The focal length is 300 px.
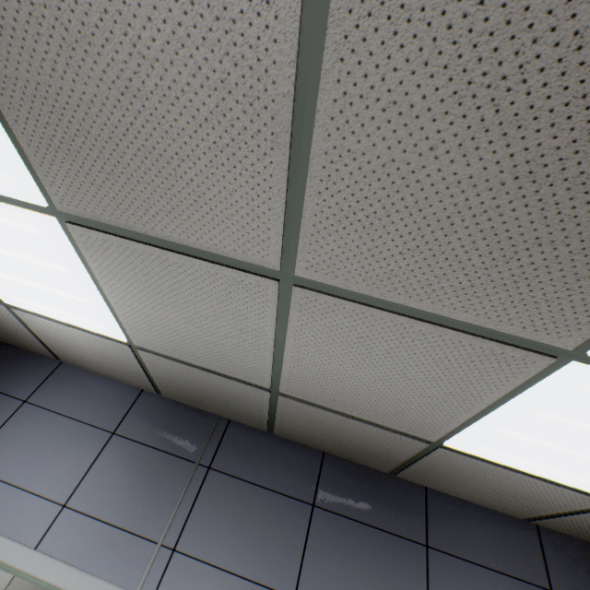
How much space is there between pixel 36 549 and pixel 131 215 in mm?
2253

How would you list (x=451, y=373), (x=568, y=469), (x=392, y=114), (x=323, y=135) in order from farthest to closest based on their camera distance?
(x=568, y=469) > (x=451, y=373) > (x=323, y=135) > (x=392, y=114)

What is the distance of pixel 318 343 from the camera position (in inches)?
52.7

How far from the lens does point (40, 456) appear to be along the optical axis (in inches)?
85.4

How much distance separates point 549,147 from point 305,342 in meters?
1.03

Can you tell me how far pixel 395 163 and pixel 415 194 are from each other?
0.10 m

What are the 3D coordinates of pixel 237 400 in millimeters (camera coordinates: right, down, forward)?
(-415, 760, 2125)

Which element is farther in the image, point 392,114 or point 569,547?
point 569,547

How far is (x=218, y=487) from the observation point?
215cm

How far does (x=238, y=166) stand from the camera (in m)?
0.84

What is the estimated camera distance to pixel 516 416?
4.28 ft

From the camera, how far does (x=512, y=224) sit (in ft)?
2.43

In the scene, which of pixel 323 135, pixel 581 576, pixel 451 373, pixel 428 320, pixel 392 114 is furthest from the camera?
pixel 581 576

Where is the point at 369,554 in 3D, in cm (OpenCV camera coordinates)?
(50, 174, 198)

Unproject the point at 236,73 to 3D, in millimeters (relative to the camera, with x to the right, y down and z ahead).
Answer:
(-134, -508, 676)

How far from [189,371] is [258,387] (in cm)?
50

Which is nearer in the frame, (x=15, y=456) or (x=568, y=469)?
(x=568, y=469)

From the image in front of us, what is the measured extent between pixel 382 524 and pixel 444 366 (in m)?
1.61

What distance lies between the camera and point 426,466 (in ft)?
6.58

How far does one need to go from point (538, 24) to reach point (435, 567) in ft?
9.05

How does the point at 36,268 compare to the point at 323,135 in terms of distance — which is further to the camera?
the point at 36,268

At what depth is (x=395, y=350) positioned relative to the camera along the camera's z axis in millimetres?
1220

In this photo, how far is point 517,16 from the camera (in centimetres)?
50
